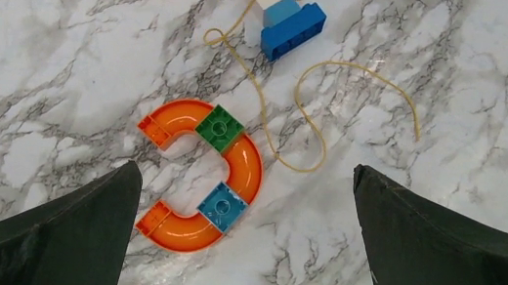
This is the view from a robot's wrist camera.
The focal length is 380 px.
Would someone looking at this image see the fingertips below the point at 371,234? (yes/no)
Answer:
no
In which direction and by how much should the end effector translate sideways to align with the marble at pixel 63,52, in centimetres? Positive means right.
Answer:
-19.8
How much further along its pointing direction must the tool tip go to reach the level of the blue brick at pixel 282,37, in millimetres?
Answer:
216
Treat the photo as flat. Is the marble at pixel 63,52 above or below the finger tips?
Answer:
above
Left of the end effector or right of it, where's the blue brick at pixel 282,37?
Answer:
right
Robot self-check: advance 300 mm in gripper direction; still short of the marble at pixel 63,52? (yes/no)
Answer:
no
